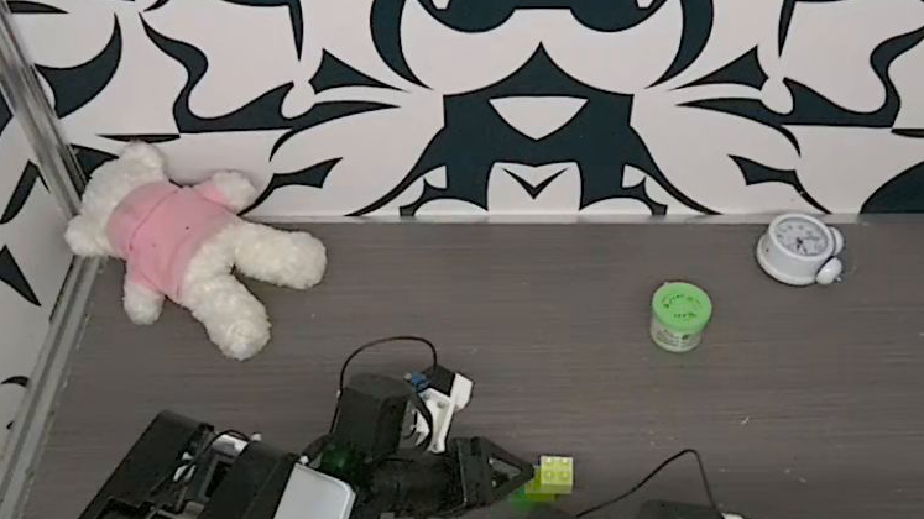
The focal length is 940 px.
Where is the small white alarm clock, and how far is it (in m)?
(802, 248), 1.156 m
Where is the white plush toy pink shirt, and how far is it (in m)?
(173, 239), 1.080 m
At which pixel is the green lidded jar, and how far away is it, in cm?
(680, 309), 108.0 cm
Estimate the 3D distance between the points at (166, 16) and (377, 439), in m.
0.556
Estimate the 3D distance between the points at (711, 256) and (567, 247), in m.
0.186
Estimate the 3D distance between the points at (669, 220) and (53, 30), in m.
0.786
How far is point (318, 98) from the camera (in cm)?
113.6
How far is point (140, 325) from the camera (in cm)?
111.3
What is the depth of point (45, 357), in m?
1.158
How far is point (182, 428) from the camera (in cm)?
58.5
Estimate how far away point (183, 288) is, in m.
1.090
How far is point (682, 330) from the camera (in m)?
1.073
